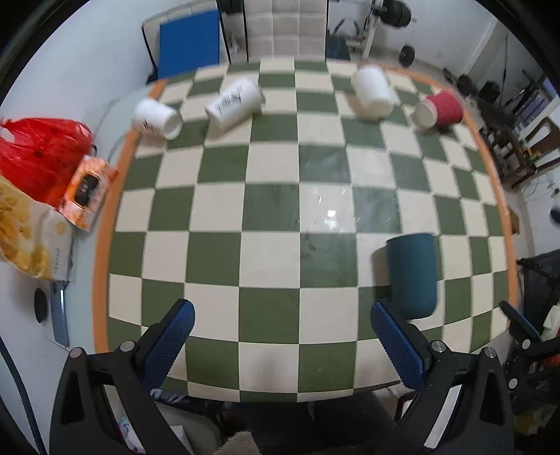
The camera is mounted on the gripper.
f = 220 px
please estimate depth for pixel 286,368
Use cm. I'd estimate 24.9 cm.
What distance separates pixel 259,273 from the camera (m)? Pixel 259,273 sits about 0.281 m away.
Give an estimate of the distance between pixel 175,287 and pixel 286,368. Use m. I get 0.192 m.
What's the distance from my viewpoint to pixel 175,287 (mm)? Looks like 277 mm.
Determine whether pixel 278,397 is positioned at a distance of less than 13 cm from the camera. nope
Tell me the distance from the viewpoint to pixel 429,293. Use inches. Looks like 8.2 in.
